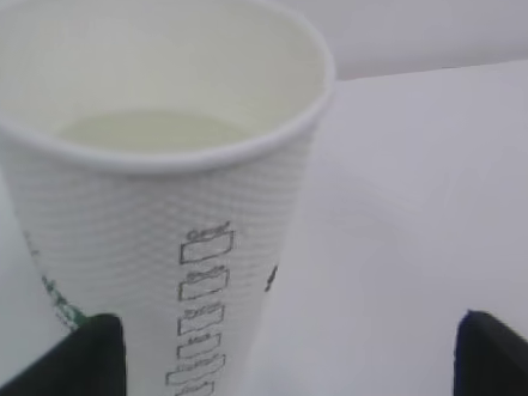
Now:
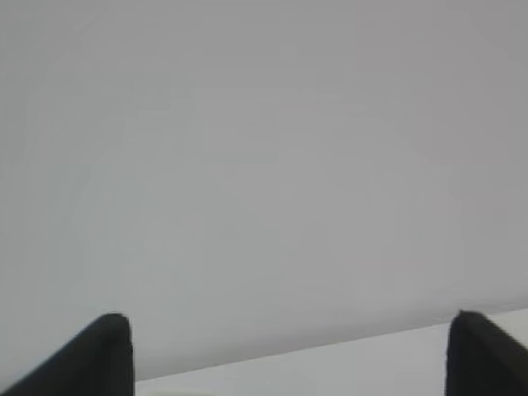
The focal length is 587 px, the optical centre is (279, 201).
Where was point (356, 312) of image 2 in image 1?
[395, 45]
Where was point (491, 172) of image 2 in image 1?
out of view
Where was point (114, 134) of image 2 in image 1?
out of view
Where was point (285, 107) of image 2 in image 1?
out of view
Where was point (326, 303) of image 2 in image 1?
[359, 26]
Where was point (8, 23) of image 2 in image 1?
out of view
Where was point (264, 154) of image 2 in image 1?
out of view
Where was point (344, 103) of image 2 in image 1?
out of view
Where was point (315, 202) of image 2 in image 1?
out of view
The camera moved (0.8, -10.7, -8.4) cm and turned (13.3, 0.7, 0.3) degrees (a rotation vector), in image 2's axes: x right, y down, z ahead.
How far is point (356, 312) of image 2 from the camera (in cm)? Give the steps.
In image 1: (395, 45)
Lens distortion: small
Without the rotation = (395, 45) rotated by (-13.3, -0.7, -0.3) degrees = (383, 184)
Shift in y = 184 - 312 = -128 px
Pixels from centre = 184 - 201 = -17 px
Depth = (focal length · move down - pixels from centre · move ahead) / shift = (587 · (-10.7) - (-17) · (-8.4)) / (-128) = (-6280.9 - 142.8) / (-128) = -6423.7 / (-128) = 50.2 cm
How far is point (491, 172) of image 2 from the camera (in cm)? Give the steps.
In image 1: out of view, so can't triangulate
Depth by eye ≈ 48.1 cm
